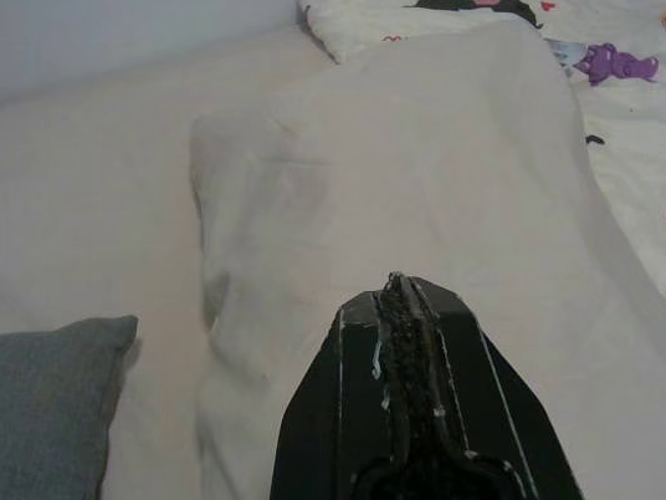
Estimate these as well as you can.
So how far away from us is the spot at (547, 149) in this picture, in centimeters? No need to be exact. 39
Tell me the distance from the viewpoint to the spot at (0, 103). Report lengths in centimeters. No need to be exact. 81
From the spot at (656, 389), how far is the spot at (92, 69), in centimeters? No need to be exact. 88
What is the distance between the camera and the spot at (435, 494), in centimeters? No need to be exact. 6
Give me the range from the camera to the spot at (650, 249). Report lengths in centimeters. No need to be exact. 46
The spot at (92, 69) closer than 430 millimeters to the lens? Nope.
